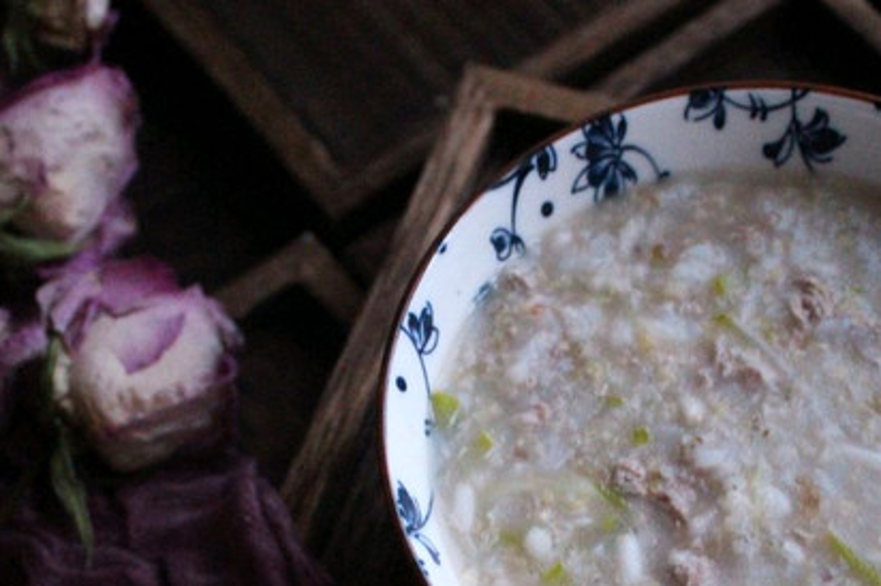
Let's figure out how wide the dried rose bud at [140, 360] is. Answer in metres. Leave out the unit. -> 0.038
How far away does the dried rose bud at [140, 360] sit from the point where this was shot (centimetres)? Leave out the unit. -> 45.0
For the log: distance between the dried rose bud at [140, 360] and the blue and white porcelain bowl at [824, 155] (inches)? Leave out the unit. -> 5.7
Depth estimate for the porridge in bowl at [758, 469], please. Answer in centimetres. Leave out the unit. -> 43.3
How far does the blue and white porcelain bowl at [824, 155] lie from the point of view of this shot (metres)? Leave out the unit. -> 0.458
